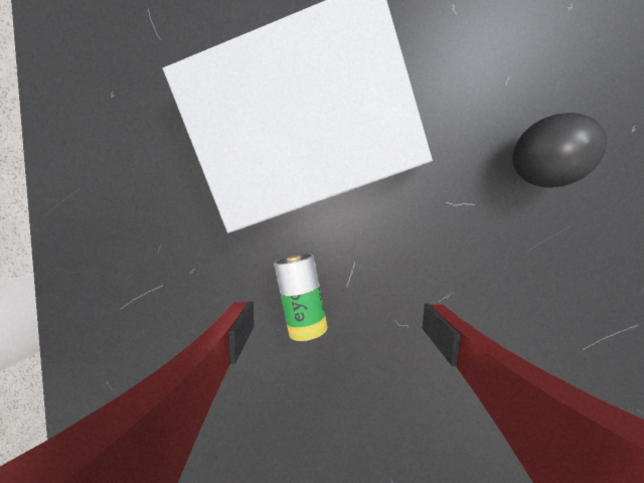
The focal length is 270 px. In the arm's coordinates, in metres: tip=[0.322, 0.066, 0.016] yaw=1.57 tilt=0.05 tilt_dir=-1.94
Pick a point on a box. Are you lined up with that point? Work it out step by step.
Box: pixel (300, 110)
Where the gripper would land: (336, 276)
Offset right in the image ≈ -0.023 m
Offset up in the image ≈ 0.101 m
Image right, in the arm's axes = (cos(yaw), sin(yaw)) = (cos(1.57), sin(1.57)) = (0.001, 1.000)
Image up, in the arm's axes = (-sin(yaw), cos(yaw)) = (-1.000, 0.001)
Move = offset right · image right + offset up · image up = -0.023 · (0.001, 1.000) + 0.101 · (-1.000, 0.001) = (-0.101, -0.023) m
Goal = tip + move = (0.322, 0.066) + (-0.101, -0.023) = (0.221, 0.043) m
Distance to move = √((-0.101)² + (-0.023)²) = 0.104 m
Lined up (within 0.02 m)? 0.104 ≥ 0.02, so no
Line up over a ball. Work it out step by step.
Ball: pixel (559, 150)
Where the gripper would land: (336, 276)
Offset right in the image ≈ 0.110 m
Offset up in the image ≈ 0.080 m
Image right, in the arm's axes = (cos(yaw), sin(yaw)) = (cos(1.57), sin(1.57)) = (0.001, 1.000)
Image up, in the arm's axes = (-sin(yaw), cos(yaw)) = (-1.000, 0.001)
Move = offset right · image right + offset up · image up = 0.110 · (0.001, 1.000) + 0.080 · (-1.000, 0.001) = (-0.080, 0.110) m
Goal = tip + move = (0.322, 0.066) + (-0.080, 0.110) = (0.242, 0.176) m
Distance to move = √((-0.080)² + 0.110²) = 0.136 m
Already lined up (within 0.02 m)? 0.136 ≥ 0.02, so no
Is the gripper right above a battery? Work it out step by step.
Battery: pixel (301, 297)
Where the gripper would land: (336, 276)
Offset right in the image ≈ -0.021 m
Offset up in the image ≈ -0.006 m
Image right, in the arm's axes = (cos(yaw), sin(yaw)) = (cos(1.57), sin(1.57)) = (0.001, 1.000)
Image up, in the arm's axes = (-sin(yaw), cos(yaw)) = (-1.000, 0.001)
Move = offset right · image right + offset up · image up = -0.021 · (0.001, 1.000) + (-0.006) · (-1.000, 0.001) = (0.006, -0.021) m
Goal = tip + move = (0.322, 0.066) + (0.006, -0.021) = (0.328, 0.045) m
Distance to move = √(0.006² + (-0.021)²) = 0.022 m
Lined up (within 0.02 m)? 0.022 ≥ 0.02, so no
